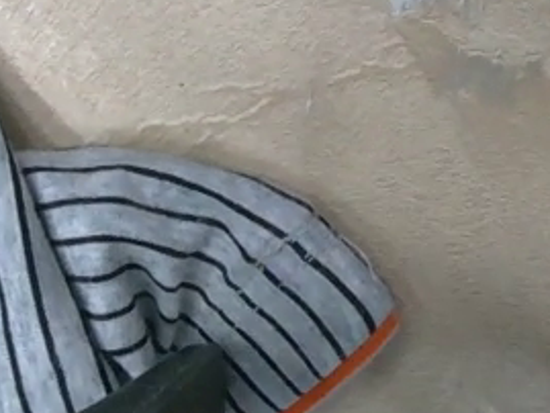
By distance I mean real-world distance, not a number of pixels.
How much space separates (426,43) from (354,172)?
25mm

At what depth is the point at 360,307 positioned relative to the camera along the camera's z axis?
5.96 inches

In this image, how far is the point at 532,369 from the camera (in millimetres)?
154

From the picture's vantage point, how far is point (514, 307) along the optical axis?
151 mm

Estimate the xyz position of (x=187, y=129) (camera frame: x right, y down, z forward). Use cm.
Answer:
(-1.4, -1.3, 15.5)

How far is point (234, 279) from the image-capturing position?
0.15m

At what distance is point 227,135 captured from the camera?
153 mm

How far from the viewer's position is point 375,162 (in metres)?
0.15

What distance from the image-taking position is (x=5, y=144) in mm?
153

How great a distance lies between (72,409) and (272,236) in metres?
0.04

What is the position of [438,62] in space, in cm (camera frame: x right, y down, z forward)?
(2.7, -2.3, 14.2)

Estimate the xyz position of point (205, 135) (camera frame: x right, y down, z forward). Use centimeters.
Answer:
(-1.1, -1.2, 15.4)

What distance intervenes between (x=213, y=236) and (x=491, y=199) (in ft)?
0.15

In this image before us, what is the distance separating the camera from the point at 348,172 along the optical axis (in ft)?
0.49

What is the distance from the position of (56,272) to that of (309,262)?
0.134 ft

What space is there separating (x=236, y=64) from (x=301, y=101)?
0.01 m

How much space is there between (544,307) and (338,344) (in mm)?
36

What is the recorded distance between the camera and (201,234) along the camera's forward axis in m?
0.15
